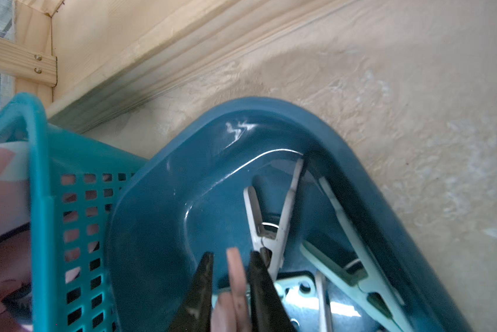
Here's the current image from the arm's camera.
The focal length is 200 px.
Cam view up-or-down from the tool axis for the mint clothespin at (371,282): Down.
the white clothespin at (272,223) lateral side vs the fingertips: Right.
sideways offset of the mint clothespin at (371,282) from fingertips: Right by 7 cm.
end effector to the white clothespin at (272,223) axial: 5 cm.
